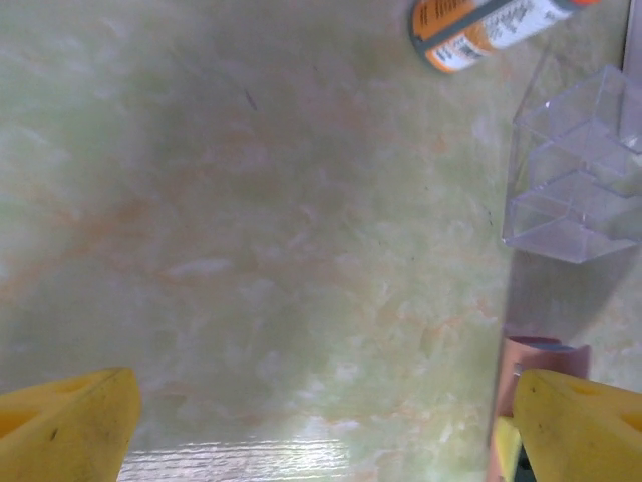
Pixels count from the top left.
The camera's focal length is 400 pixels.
- How far left/right must the TCP travel to sit in line with the orange-capped bottle, in cm?
= 7.3 right
- How far ahead of the fingertips is the orange-capped bottle, measured along the gripper's pointing direction, in cm? Just the number.
= 19.2
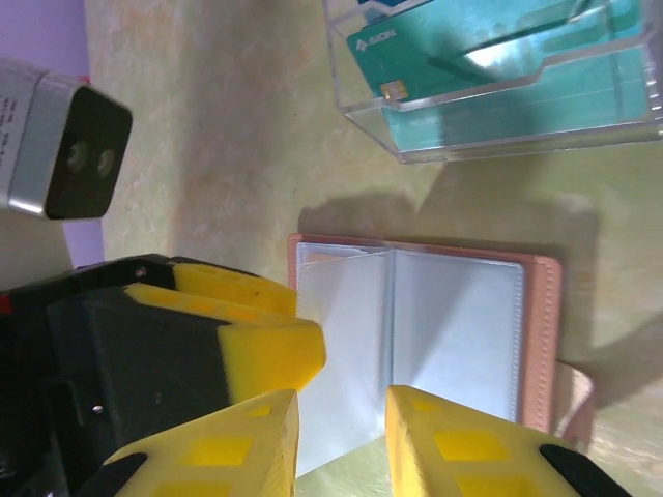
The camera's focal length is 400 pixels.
- How far left/right must the TCP travel to sit in line with the teal credit card near (442, 47), in cm?
= 3.6 right
- How far ahead of the fingertips is the teal credit card near (442, 47), measured along the gripper's pointing direction, in cm? Just the number.
= 8.7
